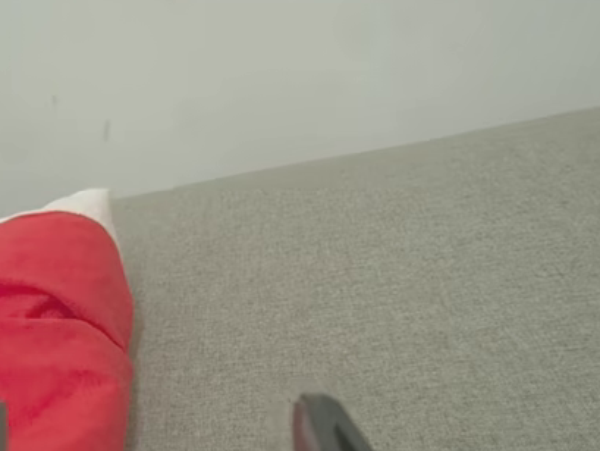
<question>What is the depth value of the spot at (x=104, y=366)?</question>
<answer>About 0.237 meters.</answer>
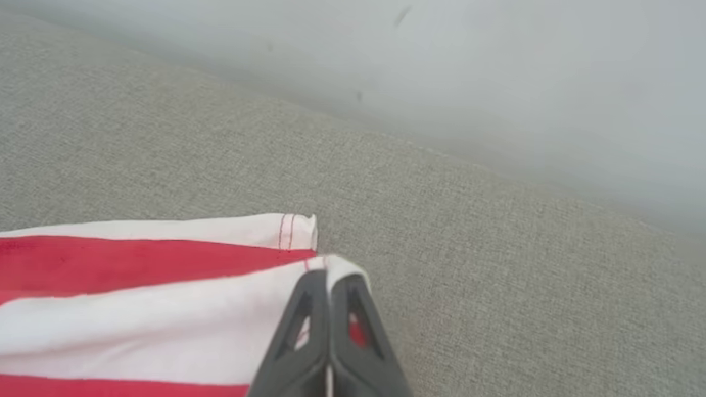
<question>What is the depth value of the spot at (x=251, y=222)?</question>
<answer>About 0.248 meters.</answer>
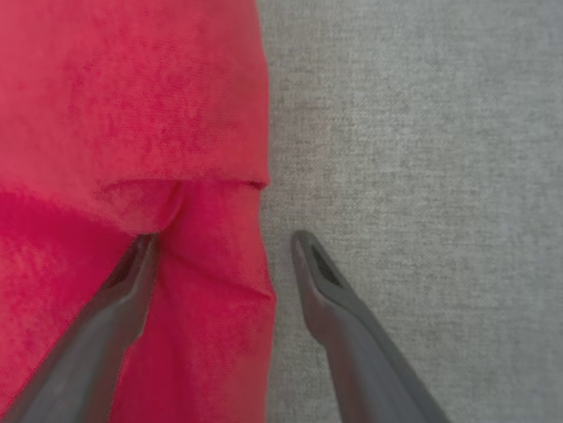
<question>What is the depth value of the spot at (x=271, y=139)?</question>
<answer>About 0.105 meters.</answer>
